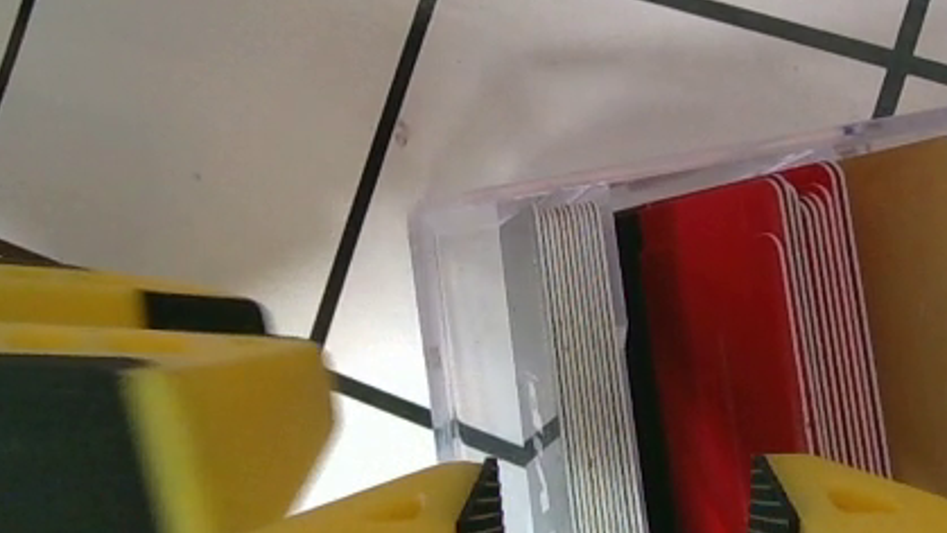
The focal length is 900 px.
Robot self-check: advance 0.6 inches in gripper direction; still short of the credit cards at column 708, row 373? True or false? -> true
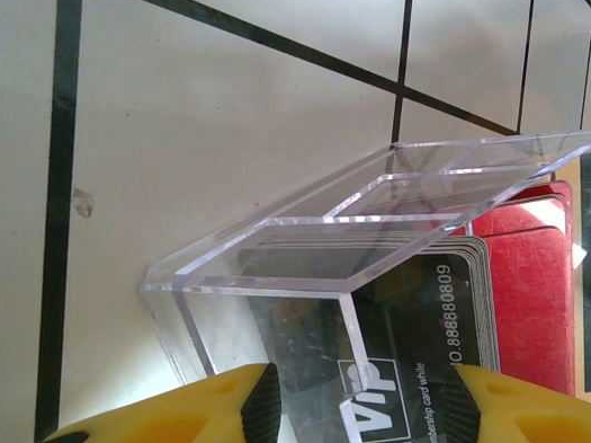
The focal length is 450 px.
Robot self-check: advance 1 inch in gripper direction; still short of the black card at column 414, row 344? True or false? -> false
